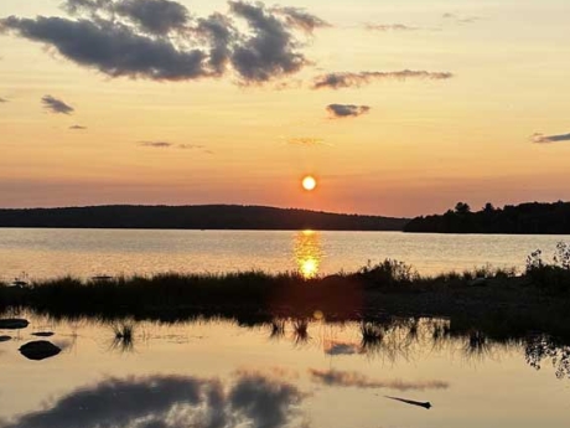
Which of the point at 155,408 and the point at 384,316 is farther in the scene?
the point at 384,316

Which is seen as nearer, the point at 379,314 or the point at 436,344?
the point at 436,344

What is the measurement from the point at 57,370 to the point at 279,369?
4667 mm

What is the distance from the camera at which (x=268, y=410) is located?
46.0 feet

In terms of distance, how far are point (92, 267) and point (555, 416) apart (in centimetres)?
5092

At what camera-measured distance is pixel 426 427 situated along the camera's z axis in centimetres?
1271

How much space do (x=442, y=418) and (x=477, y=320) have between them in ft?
45.5

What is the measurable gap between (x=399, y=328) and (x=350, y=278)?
10.2 metres

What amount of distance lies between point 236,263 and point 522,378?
5230 cm

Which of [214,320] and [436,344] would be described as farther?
[214,320]

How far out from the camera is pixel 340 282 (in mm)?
35517

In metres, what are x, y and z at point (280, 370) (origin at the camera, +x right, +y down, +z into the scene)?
(-0.09, 3.38, 18.22)

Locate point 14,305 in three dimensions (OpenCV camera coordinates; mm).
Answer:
(-9933, 3381, 31405)

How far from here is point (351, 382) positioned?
1680 centimetres

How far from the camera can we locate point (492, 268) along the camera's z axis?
53.7m

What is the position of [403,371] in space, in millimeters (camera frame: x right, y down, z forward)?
(2579, 3430, 18216)

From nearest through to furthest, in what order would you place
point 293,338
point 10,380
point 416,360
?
point 10,380 < point 416,360 < point 293,338

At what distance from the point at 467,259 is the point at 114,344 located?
56.7 meters

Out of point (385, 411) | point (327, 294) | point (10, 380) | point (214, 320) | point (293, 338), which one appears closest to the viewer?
point (385, 411)

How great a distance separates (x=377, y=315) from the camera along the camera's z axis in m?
30.0

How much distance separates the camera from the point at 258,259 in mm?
76648

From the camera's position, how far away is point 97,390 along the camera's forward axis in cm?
1553

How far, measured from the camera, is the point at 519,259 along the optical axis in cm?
7068
